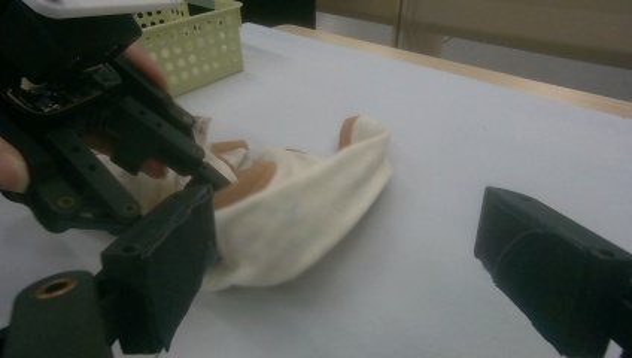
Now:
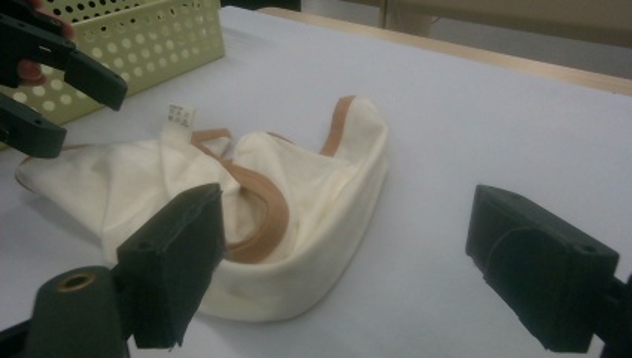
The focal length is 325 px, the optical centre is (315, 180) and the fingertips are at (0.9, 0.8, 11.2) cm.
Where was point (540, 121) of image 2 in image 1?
[547, 141]
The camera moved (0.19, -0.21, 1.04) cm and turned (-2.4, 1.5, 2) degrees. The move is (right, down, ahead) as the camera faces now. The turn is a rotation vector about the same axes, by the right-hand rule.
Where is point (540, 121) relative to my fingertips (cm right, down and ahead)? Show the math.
In image 1: (547, 141)
Lens distortion: small
With the camera's turn undone = (547, 141) rotated by (2.4, -1.5, -2) degrees = (534, 120)
Parallax in x = 534 - 540 = -6 px, too small to triangulate
Depth ≈ 28.7 cm
Right of the camera ≈ 20.1 cm
Down from the camera ≈ -5.3 cm
From the fingertips = (right, down, depth) - fingertips = (20.1, -5.3, 28.7) - (0.9, 0.8, 11.2) = (19.2, -6.1, 17.5) cm
Between the fingers? no
